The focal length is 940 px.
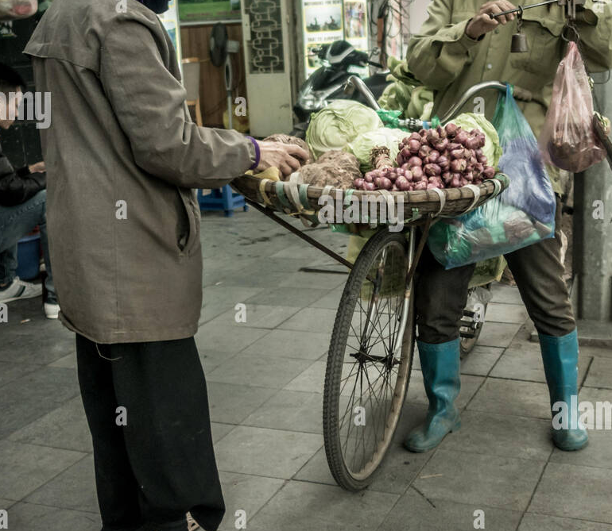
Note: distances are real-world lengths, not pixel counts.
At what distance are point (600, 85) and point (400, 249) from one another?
1809mm

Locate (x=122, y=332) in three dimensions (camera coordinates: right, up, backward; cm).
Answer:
(-49, -18, -257)

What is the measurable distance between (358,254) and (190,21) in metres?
9.44

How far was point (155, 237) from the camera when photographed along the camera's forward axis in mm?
2570

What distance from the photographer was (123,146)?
2494 mm

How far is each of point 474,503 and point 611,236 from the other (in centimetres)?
205

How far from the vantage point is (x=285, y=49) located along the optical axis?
11.1m

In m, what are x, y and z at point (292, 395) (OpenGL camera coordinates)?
(-0.06, -0.59, -4.30)

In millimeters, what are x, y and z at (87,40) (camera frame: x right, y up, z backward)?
(-556, 575, -2427)

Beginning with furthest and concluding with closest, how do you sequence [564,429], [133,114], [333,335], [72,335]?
[72,335] > [564,429] > [333,335] > [133,114]

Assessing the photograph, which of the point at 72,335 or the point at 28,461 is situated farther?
the point at 72,335

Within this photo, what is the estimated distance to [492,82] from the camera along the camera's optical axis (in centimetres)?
338

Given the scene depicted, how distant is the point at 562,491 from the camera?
327 cm

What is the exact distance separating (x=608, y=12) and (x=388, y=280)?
1.31m

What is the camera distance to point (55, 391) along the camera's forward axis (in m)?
4.49

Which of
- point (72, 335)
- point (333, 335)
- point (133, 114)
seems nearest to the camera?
point (133, 114)

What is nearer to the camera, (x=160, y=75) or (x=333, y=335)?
(x=160, y=75)

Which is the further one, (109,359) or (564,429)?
(564,429)

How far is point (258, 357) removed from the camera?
4.85 m

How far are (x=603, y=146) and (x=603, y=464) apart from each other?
4.03 feet

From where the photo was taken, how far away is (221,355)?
4.93 m

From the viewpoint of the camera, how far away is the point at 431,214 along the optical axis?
2.99 m

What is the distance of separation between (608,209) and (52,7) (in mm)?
3116
